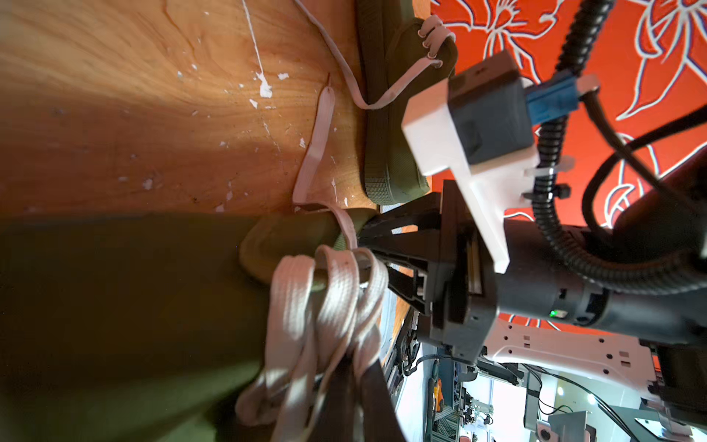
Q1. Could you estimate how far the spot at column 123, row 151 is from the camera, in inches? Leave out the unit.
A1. 3.8

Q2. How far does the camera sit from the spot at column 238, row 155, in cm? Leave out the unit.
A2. 14.0

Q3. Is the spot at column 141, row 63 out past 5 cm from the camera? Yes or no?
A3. Yes.

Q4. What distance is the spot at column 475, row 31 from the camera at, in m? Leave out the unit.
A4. 0.600

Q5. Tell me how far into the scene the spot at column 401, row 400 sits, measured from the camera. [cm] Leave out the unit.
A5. 47.6

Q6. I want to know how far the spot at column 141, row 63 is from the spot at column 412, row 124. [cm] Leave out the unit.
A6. 11.3

